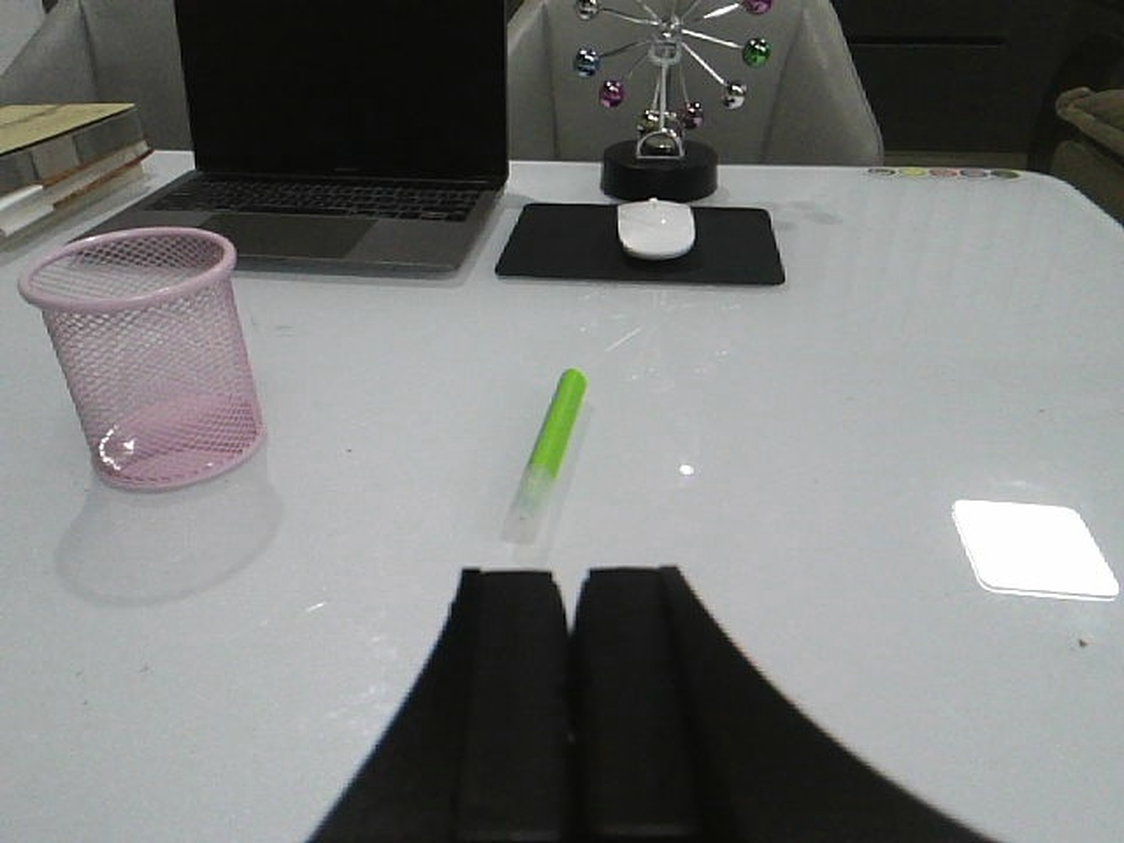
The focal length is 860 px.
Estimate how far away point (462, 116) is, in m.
0.779
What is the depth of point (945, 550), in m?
0.368
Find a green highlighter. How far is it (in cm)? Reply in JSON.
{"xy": [545, 464], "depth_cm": 40.9}
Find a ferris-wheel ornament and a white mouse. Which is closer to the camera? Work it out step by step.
Ferris-wheel ornament: pixel (664, 165), depth ≈ 75.6 cm
White mouse: pixel (654, 227), depth ≈ 64.6 cm
Depths: 64.6 < 75.6
Closer: white mouse
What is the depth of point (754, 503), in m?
0.397
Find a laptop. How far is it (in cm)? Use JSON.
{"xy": [348, 122], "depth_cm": 79.4}
